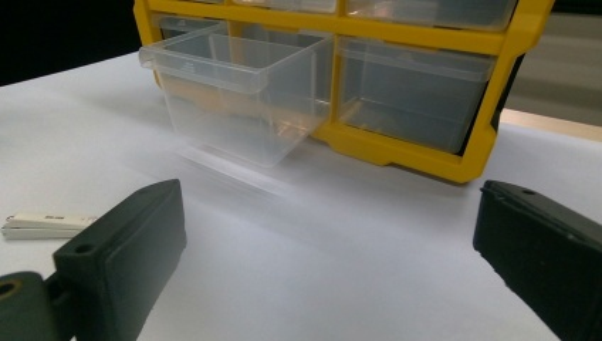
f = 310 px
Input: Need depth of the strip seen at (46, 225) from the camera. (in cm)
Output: Close to 21 cm.
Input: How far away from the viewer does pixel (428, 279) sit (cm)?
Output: Around 19 cm.
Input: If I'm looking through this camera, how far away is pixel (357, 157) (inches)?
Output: The depth is 11 in.
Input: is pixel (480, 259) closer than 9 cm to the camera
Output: No
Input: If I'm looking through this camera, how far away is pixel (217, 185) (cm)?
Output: Its depth is about 26 cm.
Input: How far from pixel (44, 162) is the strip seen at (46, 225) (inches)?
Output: Around 4 in.
